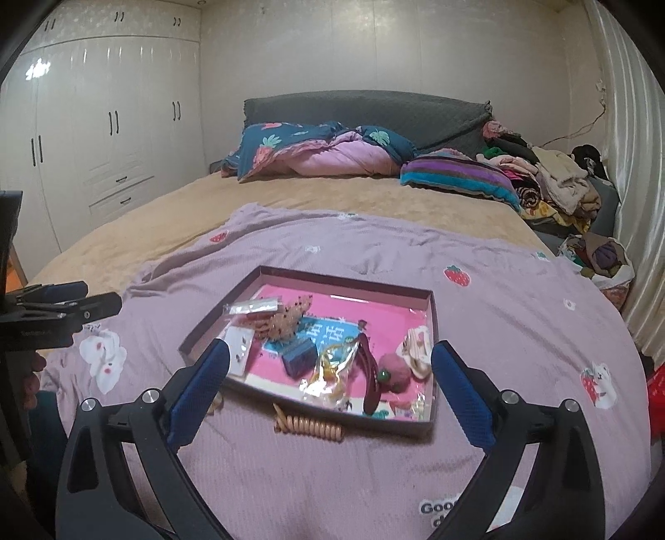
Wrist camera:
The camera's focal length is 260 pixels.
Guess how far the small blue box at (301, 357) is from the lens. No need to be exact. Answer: About 0.3 meters.
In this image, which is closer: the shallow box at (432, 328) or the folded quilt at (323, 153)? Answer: The shallow box.
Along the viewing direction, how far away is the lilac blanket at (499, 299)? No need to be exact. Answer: About 0.4 meters.
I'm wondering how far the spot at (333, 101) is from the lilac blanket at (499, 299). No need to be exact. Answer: About 2.1 meters.
